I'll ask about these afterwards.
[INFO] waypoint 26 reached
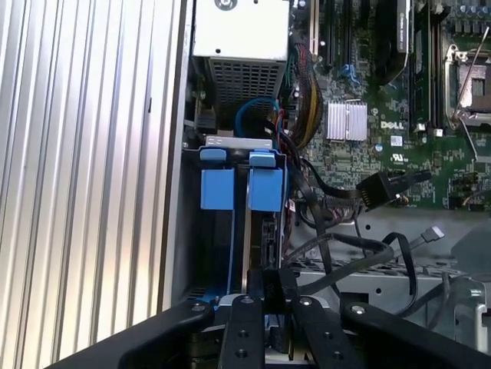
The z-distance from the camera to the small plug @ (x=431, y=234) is 32 centimetres.
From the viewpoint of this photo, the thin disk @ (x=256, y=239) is 20 centimetres away.
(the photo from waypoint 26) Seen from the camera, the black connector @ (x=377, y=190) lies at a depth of 14 centimetres.
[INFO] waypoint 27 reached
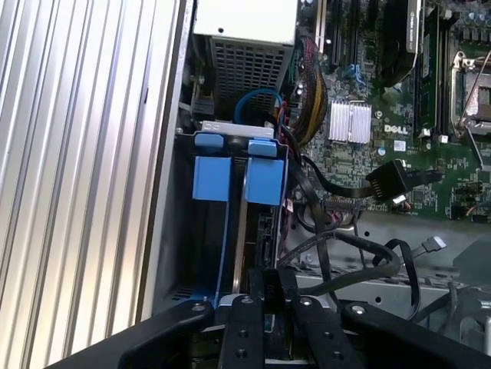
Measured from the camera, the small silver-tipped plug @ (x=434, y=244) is 31 centimetres away.
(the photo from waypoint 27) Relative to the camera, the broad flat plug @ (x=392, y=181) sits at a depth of 12 centimetres.
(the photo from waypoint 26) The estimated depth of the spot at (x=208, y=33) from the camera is 20 centimetres.
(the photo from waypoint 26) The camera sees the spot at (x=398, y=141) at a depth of 34 centimetres.
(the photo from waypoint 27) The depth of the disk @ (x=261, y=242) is 18 centimetres.
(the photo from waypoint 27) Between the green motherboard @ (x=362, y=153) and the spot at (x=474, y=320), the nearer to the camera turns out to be the spot at (x=474, y=320).
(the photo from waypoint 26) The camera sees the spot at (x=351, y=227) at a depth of 34 centimetres.
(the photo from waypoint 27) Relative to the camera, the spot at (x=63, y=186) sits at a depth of 34 centimetres.
